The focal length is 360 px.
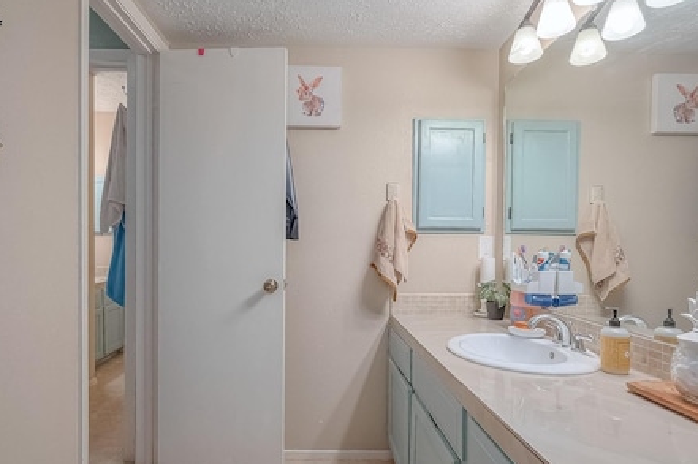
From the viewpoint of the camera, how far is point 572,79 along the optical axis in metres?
1.54

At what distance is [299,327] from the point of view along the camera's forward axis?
1.95 metres

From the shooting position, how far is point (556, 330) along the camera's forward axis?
140 centimetres

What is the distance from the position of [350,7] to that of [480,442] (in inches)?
68.2

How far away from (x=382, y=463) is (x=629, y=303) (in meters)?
1.43

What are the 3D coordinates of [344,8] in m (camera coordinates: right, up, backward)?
(-0.03, 1.01, -1.65)

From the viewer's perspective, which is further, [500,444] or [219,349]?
[219,349]

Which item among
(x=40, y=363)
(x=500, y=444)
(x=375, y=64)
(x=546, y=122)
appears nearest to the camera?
(x=500, y=444)

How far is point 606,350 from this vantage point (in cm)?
116

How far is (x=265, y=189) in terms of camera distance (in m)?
1.76

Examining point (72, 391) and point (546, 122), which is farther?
point (546, 122)

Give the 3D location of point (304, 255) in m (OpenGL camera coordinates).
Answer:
(-0.26, -0.13, -1.96)

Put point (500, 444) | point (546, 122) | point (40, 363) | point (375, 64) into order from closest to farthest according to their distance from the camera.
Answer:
point (500, 444) < point (40, 363) < point (546, 122) < point (375, 64)

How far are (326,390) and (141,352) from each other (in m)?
0.99

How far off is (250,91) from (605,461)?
183cm

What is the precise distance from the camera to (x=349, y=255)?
198 cm

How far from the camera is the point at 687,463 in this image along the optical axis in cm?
68

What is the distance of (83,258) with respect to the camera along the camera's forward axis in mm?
1148

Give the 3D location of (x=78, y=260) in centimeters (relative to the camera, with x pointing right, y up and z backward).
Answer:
(-91, -10, -113)

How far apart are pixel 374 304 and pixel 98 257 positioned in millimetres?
3068

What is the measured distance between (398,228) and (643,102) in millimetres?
1057

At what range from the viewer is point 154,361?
174cm

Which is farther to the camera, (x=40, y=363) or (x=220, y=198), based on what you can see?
(x=220, y=198)
